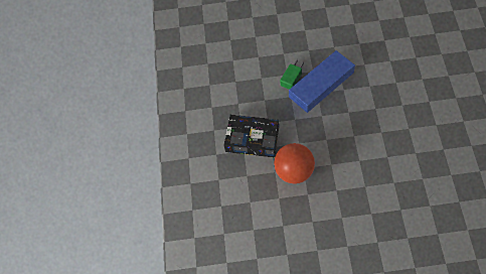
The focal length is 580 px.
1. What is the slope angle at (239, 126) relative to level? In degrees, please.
0
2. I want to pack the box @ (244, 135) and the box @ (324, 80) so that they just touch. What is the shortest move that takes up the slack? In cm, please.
5.6
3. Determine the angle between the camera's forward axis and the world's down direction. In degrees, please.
29
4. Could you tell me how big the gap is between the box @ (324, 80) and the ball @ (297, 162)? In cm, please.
8.5
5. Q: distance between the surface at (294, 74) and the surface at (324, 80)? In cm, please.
5.8
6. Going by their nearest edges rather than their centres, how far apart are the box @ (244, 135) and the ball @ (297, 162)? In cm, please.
1.1
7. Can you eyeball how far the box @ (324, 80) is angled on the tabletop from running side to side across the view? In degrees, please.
42
